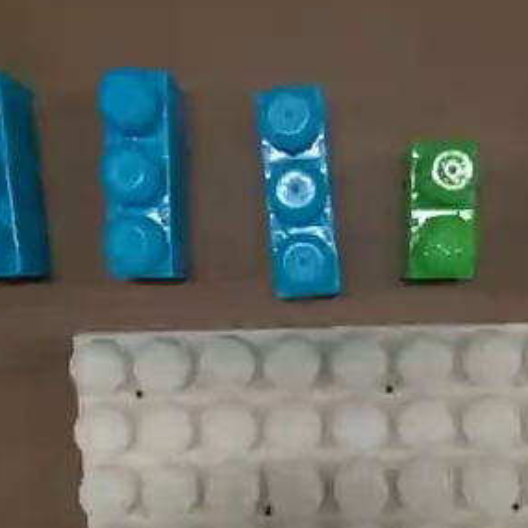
<question>Would you say the green block @ 443,167 is wider than 1.4 cm? (yes/no)</question>
<answer>yes</answer>
<question>I need the blue brick @ 139,102 at the green block @ 443,167. Do I move it left or right in the picture?</question>
<answer>right</answer>
